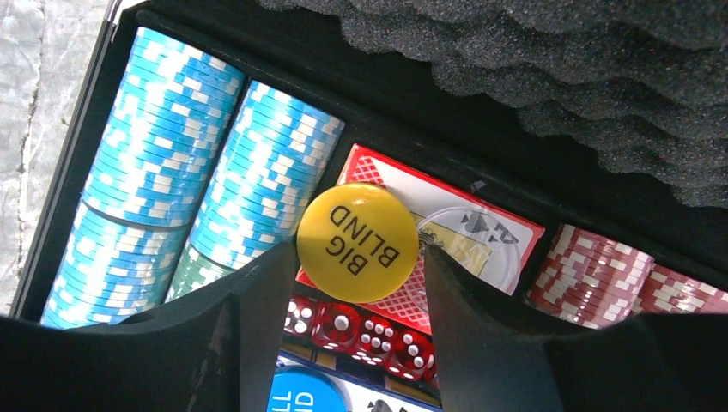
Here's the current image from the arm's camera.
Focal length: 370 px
### How far forward until the jaws are level with the red-backed card deck at [382, 172] in mm? Roughly is fine. Tell me briefly.
About 29 millimetres along the axis.

### Lateral shift needed to align the end effector with the red-backed card deck at [382, 172] in mm? Roughly is fine. Tell me briefly.
10 millimetres to the right, roughly.

### gap between jaw tips and the small translucent red dice at [365, 330] in mm? Roughly is fine. Tell me briefly.
44 millimetres.

### Give me the range from the camera to the round yellow plastic button at [358, 243]. Measure in mm. Roughly is fine. Tell me briefly.
About 152 millimetres.

